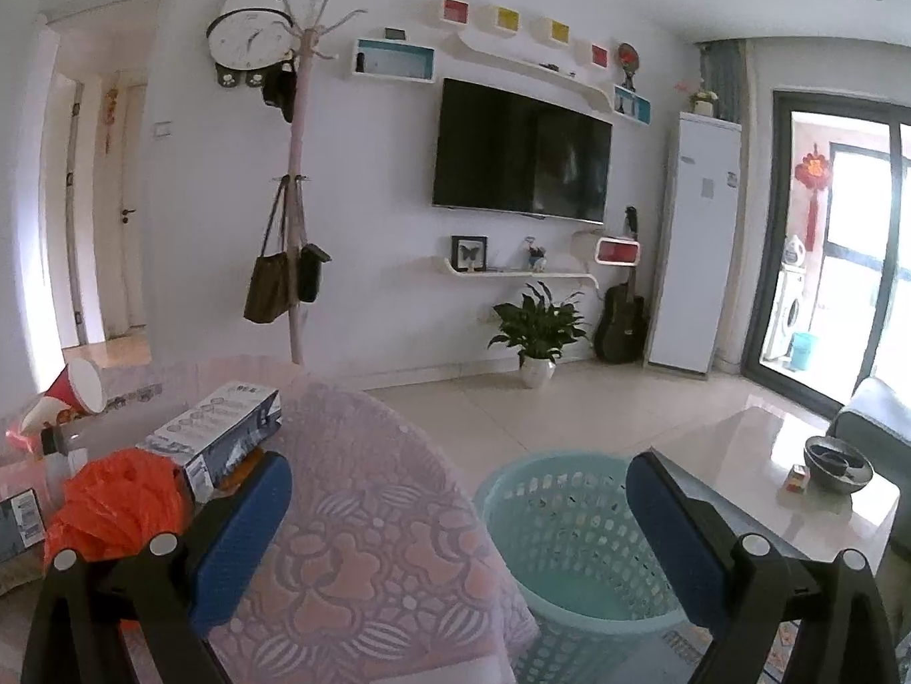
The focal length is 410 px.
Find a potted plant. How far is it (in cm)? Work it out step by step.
Position in the image: (539, 326)
Endpoints: (507, 303), (563, 347)
Apparent size = sqrt((563 - 507)^2 + (347 - 303)^2) = 71 px
True size: about 36.8 cm
Depth = focal length * true size / apparent size = 410 * 36.8 / 71 = 212.5 cm
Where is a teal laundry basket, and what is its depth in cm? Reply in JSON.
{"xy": [562, 525], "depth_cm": 49.6}
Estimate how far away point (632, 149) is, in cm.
223.1
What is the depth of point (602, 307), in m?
2.51
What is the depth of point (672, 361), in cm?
249.0
